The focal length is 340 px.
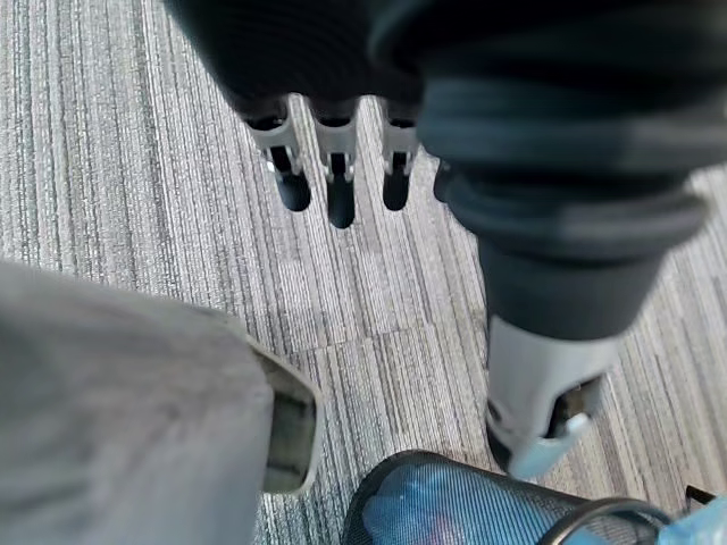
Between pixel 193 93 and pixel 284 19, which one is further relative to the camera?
pixel 193 93

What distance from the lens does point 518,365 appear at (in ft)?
0.227

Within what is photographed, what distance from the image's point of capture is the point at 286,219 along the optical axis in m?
0.416

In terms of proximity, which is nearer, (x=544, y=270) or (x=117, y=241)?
(x=544, y=270)

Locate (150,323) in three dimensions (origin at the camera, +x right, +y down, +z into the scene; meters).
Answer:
(-0.067, 0.012, 0.103)

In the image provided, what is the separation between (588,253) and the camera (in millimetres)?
52

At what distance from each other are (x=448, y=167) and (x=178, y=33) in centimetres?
51.3

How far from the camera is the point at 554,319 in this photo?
0.060 meters

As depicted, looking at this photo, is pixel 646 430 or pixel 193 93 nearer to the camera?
pixel 193 93

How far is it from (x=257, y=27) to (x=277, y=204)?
1.207ft

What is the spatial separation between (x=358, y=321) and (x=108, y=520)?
350 millimetres

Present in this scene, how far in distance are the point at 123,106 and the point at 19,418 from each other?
1.370 feet

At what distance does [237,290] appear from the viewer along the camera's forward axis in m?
0.375

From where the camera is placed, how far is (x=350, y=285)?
431 millimetres

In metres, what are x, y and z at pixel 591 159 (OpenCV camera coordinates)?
(0.030, -0.017, 0.047)

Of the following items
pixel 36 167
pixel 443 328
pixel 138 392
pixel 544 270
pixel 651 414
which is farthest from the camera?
pixel 651 414

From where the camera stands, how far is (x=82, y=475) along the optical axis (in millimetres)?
76

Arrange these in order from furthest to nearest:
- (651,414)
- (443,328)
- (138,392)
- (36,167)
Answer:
(651,414), (443,328), (36,167), (138,392)

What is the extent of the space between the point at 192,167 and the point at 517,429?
419 mm

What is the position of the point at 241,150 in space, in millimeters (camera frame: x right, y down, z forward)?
(-158, -158, 412)

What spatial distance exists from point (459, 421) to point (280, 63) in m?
0.466

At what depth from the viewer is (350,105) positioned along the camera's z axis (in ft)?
0.343

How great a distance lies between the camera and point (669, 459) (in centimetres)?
62.6
